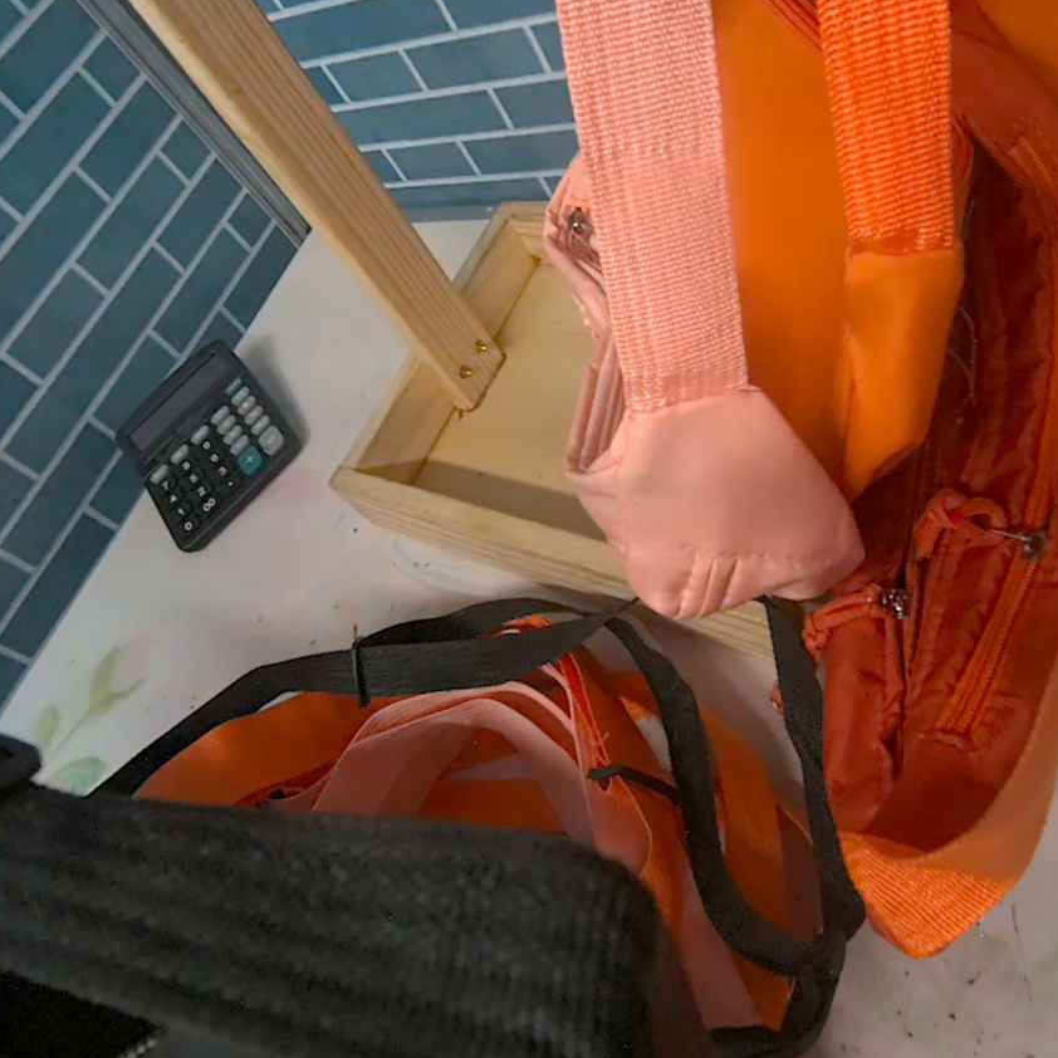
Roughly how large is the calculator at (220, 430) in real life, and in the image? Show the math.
True span ≈ 11.7 cm
Edge pixels: (148, 493), (264, 393)
Span in the image = √((264 − 148)² + (493 − 393)²) = 153 px
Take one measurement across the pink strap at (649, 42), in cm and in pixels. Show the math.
True span ≈ 3.6 cm
Edge pixels: (566, 53), (713, 35)
Span in the image = √((713 − 566)² + (53 − 35)²) = 148 px
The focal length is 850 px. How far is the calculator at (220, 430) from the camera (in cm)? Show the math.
Distance from the camera = focal length × true span / span in the image = 850 × 11.7 / 153 = 65.0 cm
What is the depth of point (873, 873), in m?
0.21
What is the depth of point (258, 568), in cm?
61.4
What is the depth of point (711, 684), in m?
0.42
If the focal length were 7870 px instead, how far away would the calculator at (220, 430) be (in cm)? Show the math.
Distance from the camera = focal length × true span / span in the image = 7870 × 11.7 / 153 = 601.8 cm
